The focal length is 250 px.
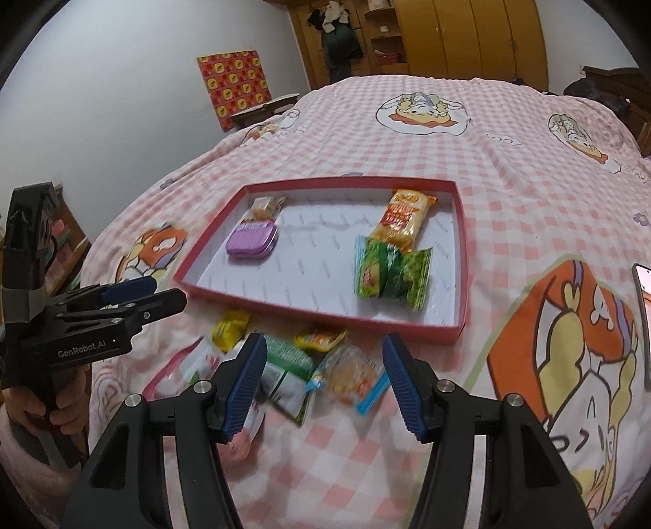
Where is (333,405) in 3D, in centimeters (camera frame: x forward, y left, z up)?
(15.8, -0.5, -9.2)

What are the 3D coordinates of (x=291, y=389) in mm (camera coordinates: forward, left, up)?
(154, 23, -77)

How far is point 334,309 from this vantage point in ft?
0.681

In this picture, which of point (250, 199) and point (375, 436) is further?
point (250, 199)

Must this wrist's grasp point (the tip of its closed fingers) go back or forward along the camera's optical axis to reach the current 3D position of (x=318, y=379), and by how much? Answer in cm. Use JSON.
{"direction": "forward", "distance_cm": 2.0}

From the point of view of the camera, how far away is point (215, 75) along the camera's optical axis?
5.015ft

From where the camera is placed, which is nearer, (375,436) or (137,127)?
(375,436)

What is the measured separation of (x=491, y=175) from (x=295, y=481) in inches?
17.22

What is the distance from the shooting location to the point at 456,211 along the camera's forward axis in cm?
22.4

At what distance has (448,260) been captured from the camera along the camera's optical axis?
8.10 inches

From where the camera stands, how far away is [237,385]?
77 millimetres

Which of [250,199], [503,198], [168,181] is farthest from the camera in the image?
[168,181]

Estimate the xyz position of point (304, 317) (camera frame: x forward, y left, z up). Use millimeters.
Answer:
(188, 17, -33)

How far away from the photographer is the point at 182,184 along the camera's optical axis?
537 mm

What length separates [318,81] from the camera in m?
2.793

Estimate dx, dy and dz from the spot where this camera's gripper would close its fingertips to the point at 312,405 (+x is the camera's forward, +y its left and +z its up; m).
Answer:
(0.033, 0.011, -0.057)

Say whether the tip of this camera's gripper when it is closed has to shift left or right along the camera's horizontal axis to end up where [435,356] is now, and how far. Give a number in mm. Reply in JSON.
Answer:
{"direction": "right", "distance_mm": 78}

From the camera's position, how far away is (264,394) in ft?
0.558

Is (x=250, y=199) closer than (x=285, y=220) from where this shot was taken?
No

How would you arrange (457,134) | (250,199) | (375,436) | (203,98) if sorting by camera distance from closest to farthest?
1. (375,436)
2. (250,199)
3. (457,134)
4. (203,98)

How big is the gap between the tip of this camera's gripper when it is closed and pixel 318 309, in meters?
0.082

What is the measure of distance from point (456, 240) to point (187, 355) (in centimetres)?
23.8

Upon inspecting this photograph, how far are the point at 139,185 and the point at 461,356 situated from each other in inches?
74.58

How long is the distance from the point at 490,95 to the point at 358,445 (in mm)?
962

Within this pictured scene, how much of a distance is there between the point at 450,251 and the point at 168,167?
1931 mm

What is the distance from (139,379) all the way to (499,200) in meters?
0.455

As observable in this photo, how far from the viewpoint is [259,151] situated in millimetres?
569
